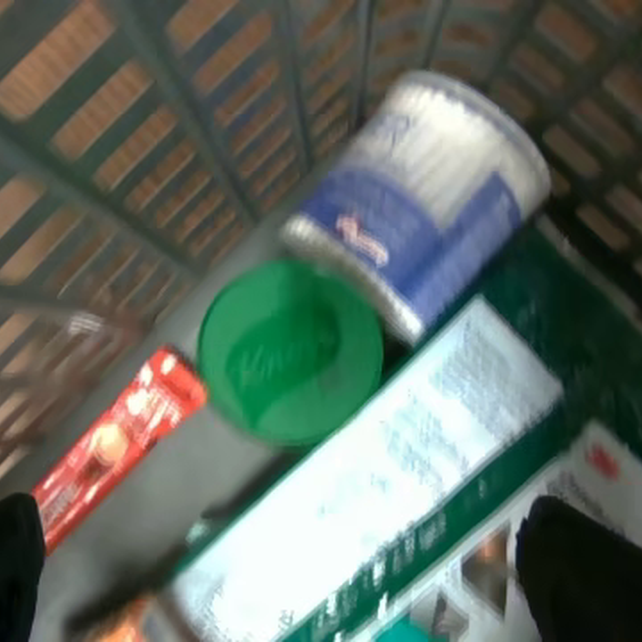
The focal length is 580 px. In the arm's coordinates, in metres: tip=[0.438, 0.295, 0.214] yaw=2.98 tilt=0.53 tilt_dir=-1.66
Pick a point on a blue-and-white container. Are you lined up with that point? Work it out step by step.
Blue-and-white container: at (423, 198)
Going straight down, the gripper lands at: (284, 438)
Gap right in the image ≈ 0.051 m
Gap up in the image ≈ 0.087 m
Image right, in the arm's axes = (cos(yaw), sin(yaw)) = (cos(2.98), sin(2.98)) = (-0.987, 0.161)
Image up, in the arm's axes = (-sin(yaw), cos(yaw)) = (-0.161, -0.987)
Move = gap right × image right + gap up × image up = 0.051 × (-0.987, 0.161) + 0.087 × (-0.161, -0.987) = (-0.064, -0.078) m
Target = tip + move = (0.438, 0.295) + (-0.064, -0.078) = (0.374, 0.217) m
Distance to move = √((-0.064)² + (-0.078)²) = 0.101 m
Lined up (within 0.02 m)? 0.101 ≥ 0.02, so no
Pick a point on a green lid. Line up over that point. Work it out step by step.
Green lid: at (289, 357)
Going straight down, the gripper lands at: (284, 438)
Gap right in the image ≈ 0.002 m
Gap up in the image ≈ 0.029 m
Image right, in the arm's axes = (cos(yaw), sin(yaw)) = (cos(2.98), sin(2.98)) = (-0.987, 0.161)
Image up, in the arm's axes = (-sin(yaw), cos(yaw)) = (-0.161, -0.987)
Move = gap right × image right + gap up × image up = 0.002 × (-0.987, 0.161) + 0.029 × (-0.161, -0.987) = (-0.007, -0.028) m
Target = tip + move = (0.438, 0.295) + (-0.007, -0.028) = (0.431, 0.267) m
Distance to move = √((-0.007)² + (-0.028)²) = 0.029 m
Lined up before moving (within 0.02 m)? 0.029 ≥ 0.02, so no
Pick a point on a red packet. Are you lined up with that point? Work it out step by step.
Red packet: at (161, 398)
Going straight down, the gripper lands at: (284, 438)
Gap right in the image ≈ -0.061 m
Gap up in the image ≈ 0.008 m
Image right, in the arm's axes = (cos(yaw), sin(yaw)) = (cos(2.98), sin(2.98)) = (-0.987, 0.161)
Image up, in the arm's axes = (-sin(yaw), cos(yaw)) = (-0.161, -0.987)
Move = gap right × image right + gap up × image up = -0.061 × (-0.987, 0.161) + 0.008 × (-0.161, -0.987) = (0.059, -0.018) m
Target = tip + move = (0.438, 0.295) + (0.059, -0.018) = (0.497, 0.277) m
Distance to move = √(0.059² + (-0.018)²) = 0.062 m
Lined up (within 0.02 m)? 0.062 ≥ 0.02, so no
